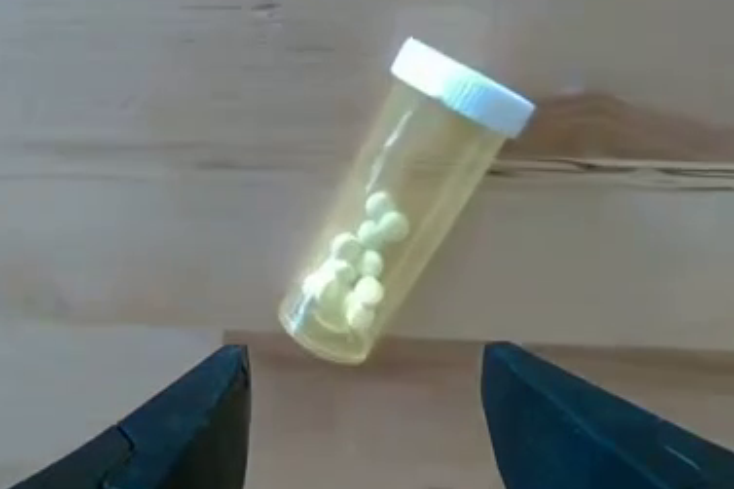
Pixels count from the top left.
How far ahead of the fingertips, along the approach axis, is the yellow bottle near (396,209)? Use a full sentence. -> Counting only the direction the gripper points, the yellow bottle near (396,209) is ahead of the jaw tips by 3.8 centimetres.
